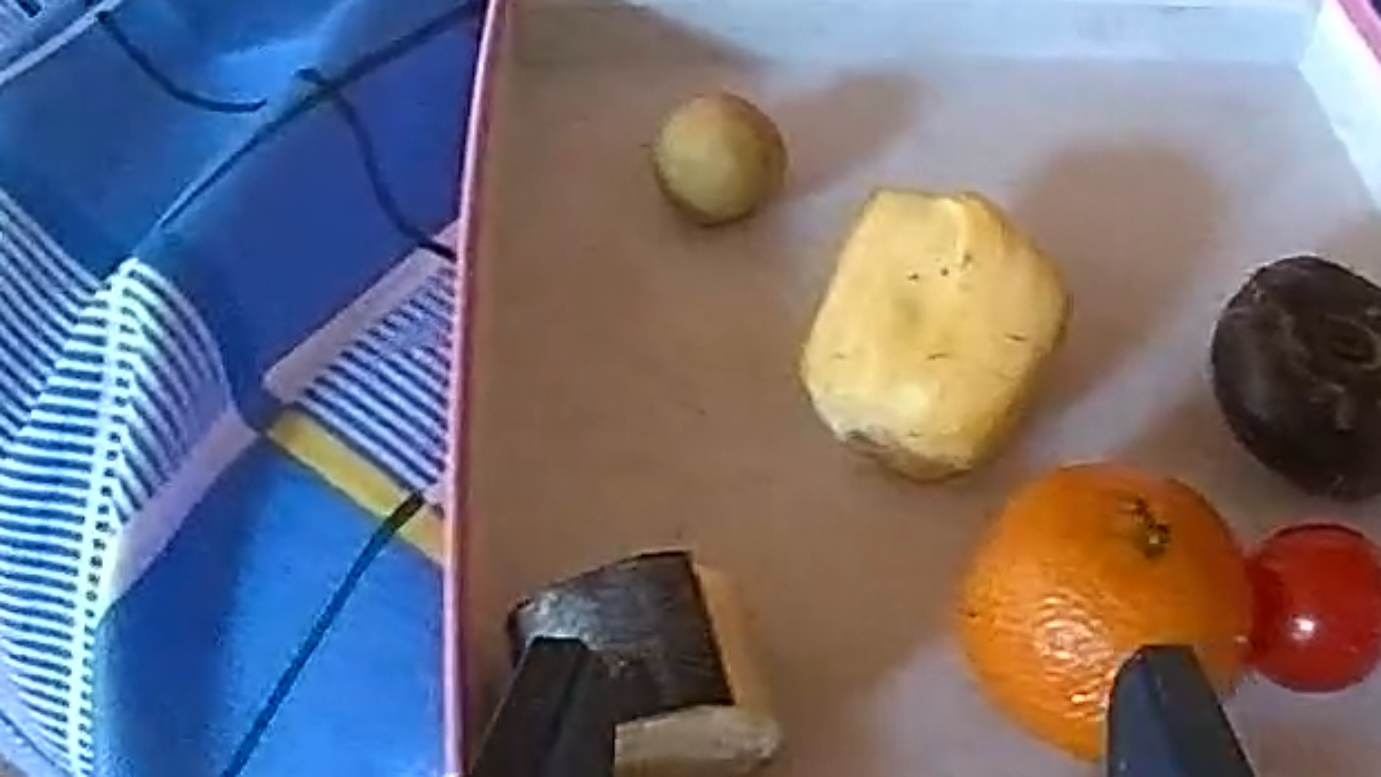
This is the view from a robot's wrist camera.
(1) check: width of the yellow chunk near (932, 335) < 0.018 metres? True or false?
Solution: False.
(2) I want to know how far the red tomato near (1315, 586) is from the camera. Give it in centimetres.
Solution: 18.7 centimetres.
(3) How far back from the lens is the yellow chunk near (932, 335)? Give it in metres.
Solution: 0.211 metres.
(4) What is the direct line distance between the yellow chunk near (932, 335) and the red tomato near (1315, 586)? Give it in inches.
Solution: 2.7 inches.
